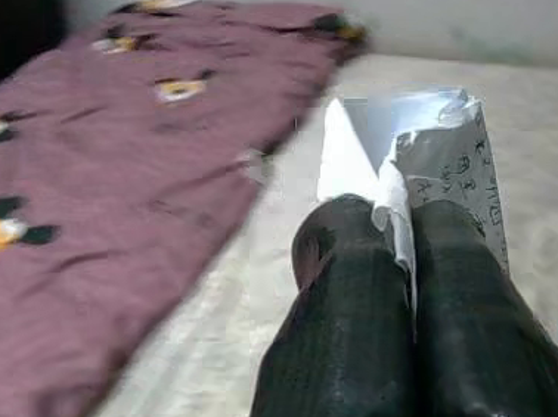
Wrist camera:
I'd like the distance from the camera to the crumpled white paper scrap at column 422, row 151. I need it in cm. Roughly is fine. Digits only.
11
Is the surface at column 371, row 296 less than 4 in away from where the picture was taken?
Yep
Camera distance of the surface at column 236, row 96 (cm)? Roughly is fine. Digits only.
104
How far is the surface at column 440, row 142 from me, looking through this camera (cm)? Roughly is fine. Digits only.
11
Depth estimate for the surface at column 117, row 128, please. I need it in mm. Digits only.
987
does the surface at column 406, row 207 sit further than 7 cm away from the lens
Yep
